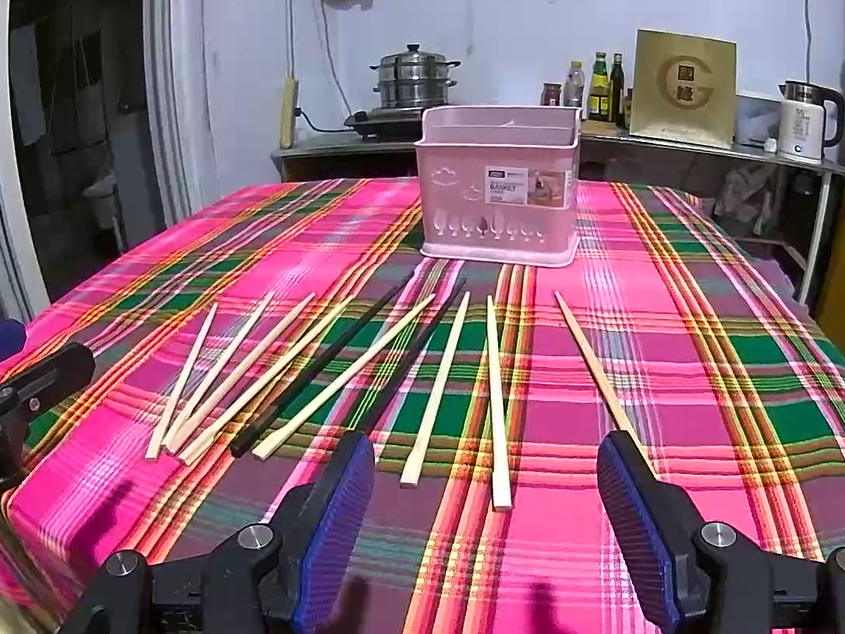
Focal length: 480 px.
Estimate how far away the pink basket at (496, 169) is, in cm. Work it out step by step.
Physical span ≈ 14.1 cm
Edges: (420, 184), (576, 187)
Span in the image = √((576 - 420)² + (187 - 184)²) = 156 px
Depth = focal length · physical span / span in the image = 480 · 14.1 / 156 = 43.4 cm
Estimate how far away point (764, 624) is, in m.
0.05
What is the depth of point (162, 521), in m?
0.17
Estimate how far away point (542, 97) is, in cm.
159.8
